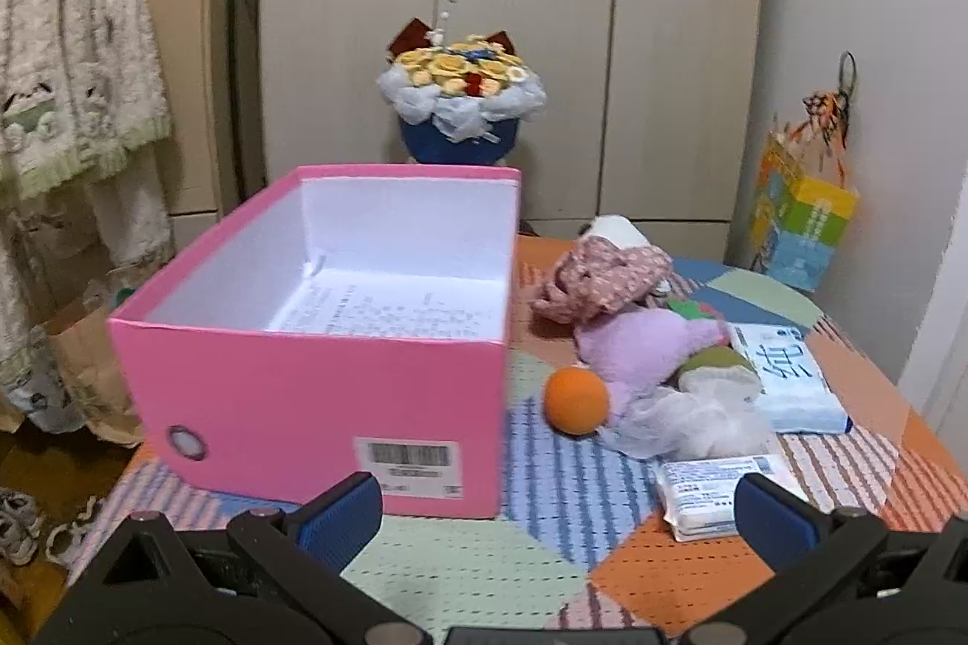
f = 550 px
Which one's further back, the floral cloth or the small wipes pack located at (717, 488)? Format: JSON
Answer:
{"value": "floral cloth"}
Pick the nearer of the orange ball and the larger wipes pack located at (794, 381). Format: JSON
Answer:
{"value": "orange ball"}
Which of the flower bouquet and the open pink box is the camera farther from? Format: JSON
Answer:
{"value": "flower bouquet"}
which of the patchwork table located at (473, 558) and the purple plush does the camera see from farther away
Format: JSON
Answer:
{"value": "purple plush"}
